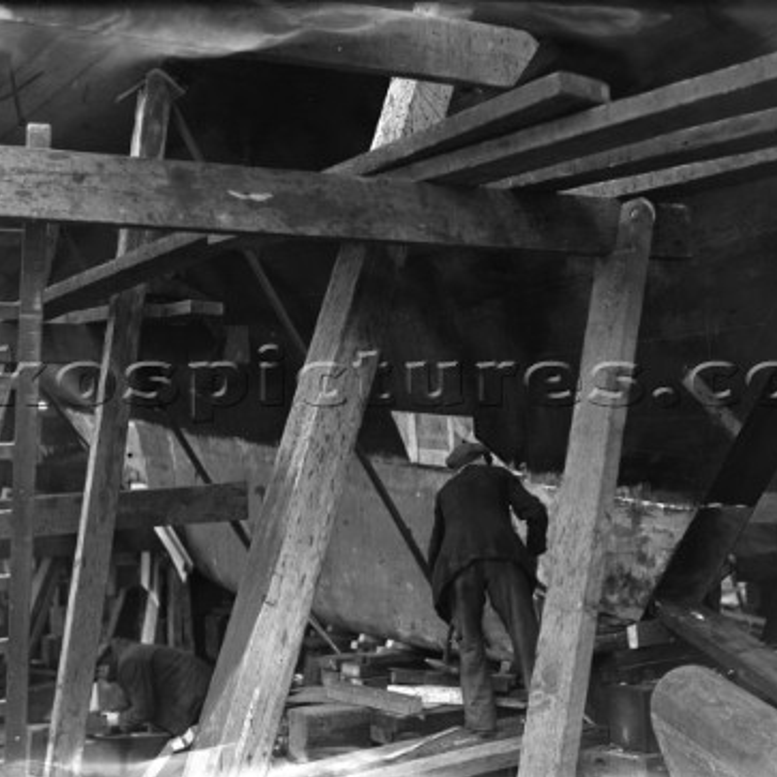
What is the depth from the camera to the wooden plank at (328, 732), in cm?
566.8
